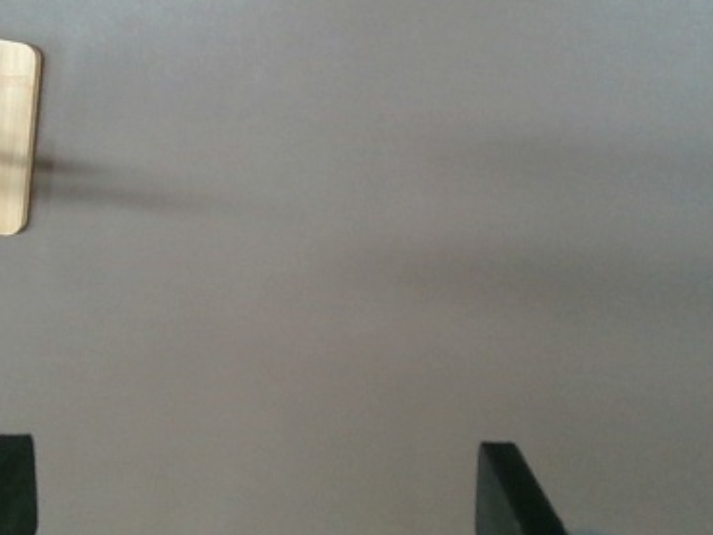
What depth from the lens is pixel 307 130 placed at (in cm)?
60.6

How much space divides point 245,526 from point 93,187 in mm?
340

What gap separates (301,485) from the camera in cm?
69.8

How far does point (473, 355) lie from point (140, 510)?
336mm

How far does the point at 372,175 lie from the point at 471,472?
0.936 ft

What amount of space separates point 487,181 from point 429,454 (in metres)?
0.251

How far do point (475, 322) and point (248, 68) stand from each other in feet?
0.943

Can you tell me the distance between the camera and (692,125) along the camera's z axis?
0.619m

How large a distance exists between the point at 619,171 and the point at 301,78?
0.892ft

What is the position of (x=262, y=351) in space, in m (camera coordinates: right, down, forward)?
(-0.083, 0.073, 0.660)

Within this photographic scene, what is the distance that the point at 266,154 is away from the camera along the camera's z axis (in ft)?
2.002

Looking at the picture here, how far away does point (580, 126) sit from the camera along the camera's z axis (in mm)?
616

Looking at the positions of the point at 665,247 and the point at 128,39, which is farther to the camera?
the point at 665,247

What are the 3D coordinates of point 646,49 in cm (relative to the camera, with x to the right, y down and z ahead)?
(23.0, -17.4, 60.0)

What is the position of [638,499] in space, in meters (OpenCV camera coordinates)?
(0.253, 0.207, 0.715)

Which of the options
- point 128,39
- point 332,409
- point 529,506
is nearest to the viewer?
point 529,506

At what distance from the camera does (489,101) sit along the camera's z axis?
1.990ft

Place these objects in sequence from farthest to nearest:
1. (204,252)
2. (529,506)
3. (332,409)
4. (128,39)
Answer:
1. (332,409)
2. (204,252)
3. (128,39)
4. (529,506)

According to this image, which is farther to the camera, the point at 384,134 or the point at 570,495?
the point at 570,495

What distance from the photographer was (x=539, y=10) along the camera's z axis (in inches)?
23.13

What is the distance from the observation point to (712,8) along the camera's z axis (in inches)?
23.35

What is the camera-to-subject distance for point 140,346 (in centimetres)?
65.4

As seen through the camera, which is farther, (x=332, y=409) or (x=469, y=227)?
(x=332, y=409)
